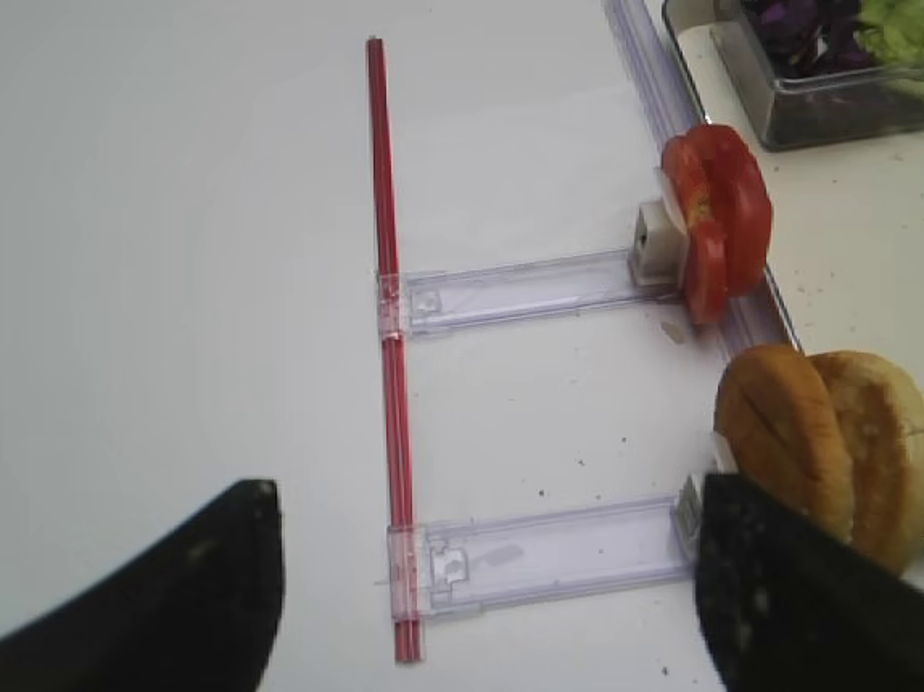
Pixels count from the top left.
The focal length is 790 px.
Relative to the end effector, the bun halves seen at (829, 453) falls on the right.
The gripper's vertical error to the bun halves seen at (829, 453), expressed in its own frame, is 53mm down.
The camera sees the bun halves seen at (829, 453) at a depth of 252mm.
